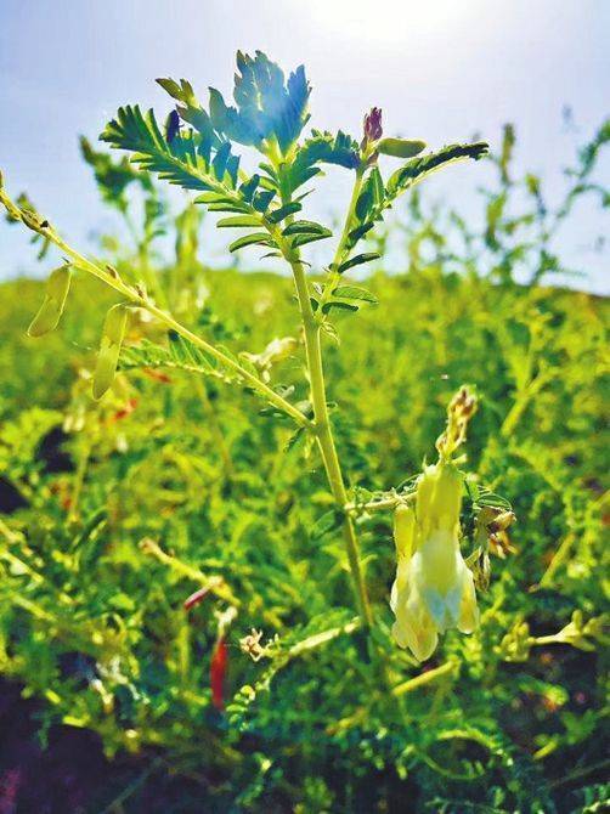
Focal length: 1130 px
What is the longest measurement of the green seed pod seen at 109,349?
approximately 0.6 inches

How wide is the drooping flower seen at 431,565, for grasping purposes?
approximately 0.4 inches

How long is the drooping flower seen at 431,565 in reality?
approximately 1.0 inches

